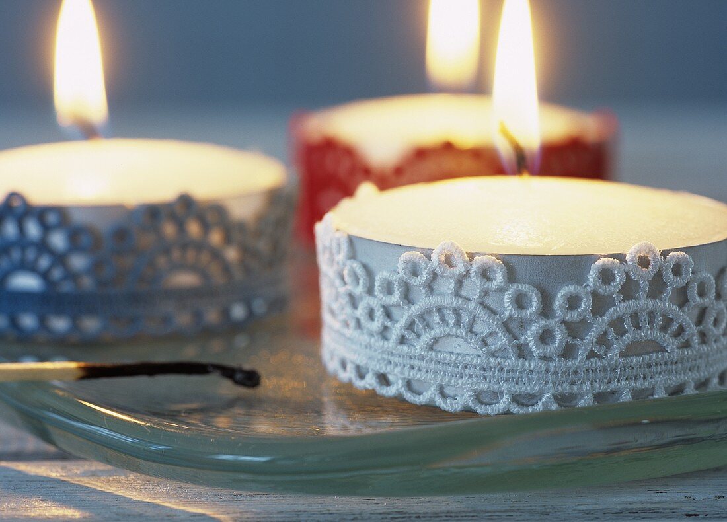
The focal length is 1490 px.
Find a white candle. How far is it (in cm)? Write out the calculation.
Location: (435, 125)
Edge pixels: (303, 125), (608, 125)
Apparent size = 608 - 303 = 305 px
True size: about 3.9 cm
Distance from the camera = focal length * true size / apparent size = 1490 * 3.9 / 305 = 19.1 cm
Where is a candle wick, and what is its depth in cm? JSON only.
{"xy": [515, 150], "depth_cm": 14.3}
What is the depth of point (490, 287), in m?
0.126
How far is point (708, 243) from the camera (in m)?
0.129
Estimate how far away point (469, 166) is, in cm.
17.8
